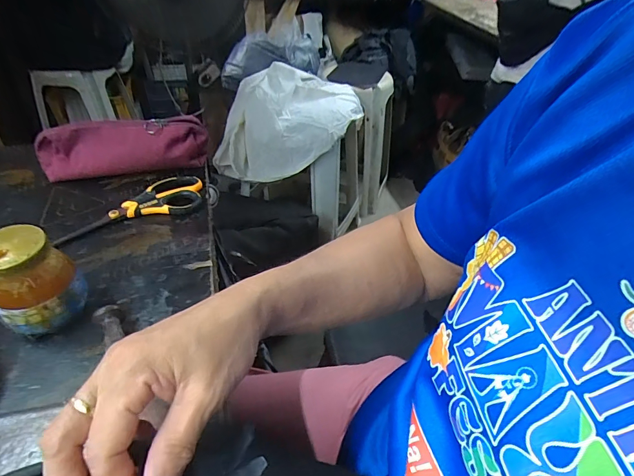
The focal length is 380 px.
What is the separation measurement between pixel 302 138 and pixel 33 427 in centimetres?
92.5

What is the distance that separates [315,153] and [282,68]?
0.898ft

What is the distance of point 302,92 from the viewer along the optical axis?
3.623ft

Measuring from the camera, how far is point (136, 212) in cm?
49.9

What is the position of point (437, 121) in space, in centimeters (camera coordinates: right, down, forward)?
(54.7, -53.1, 172.1)

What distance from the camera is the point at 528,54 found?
781mm

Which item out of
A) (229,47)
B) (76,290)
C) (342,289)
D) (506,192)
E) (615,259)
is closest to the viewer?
(615,259)

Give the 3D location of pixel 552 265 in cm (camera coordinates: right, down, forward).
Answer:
(11.7, 1.3, 18.7)

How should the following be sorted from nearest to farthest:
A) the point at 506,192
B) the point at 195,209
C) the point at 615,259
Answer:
the point at 615,259, the point at 506,192, the point at 195,209

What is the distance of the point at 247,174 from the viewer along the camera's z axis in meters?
1.150

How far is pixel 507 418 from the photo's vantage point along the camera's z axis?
7.13 inches

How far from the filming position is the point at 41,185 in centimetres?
55.4

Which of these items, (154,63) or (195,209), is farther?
(154,63)

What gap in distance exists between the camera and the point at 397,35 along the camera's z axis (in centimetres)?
150.6

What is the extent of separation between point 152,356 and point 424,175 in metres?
1.806

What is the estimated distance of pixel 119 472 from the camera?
7.46 inches

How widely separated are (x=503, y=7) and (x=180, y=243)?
0.804 metres

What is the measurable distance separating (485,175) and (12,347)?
0.428 meters

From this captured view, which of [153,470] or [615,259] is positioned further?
[153,470]

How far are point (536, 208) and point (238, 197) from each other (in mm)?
1105

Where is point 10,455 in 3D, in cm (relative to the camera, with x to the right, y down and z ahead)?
(-21.8, 15.4, 27.1)

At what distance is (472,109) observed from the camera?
1.630 m

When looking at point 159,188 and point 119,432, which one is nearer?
point 119,432
